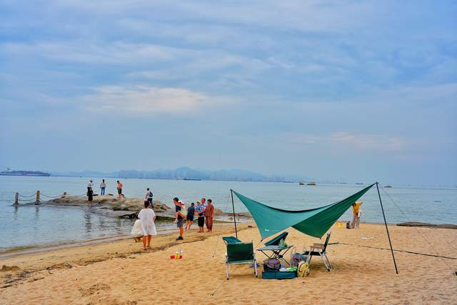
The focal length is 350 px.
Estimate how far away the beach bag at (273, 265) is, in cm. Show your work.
Edge pixels: (263, 264), (280, 264)
True size ≈ 41.2 cm
Size in the image = 280 − 263 = 17 px
Distance from the camera = focal length × true size ÷ size in the image = 350 × 41.2 ÷ 17 = 848.2 cm
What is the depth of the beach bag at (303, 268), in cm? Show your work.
Edge pixels: (302, 260), (302, 277)
True size ≈ 35.5 cm
Size in the image = 277 − 260 = 17 px
Distance from the camera = focal length × true size ÷ size in the image = 350 × 35.5 ÷ 17 = 730.9 cm
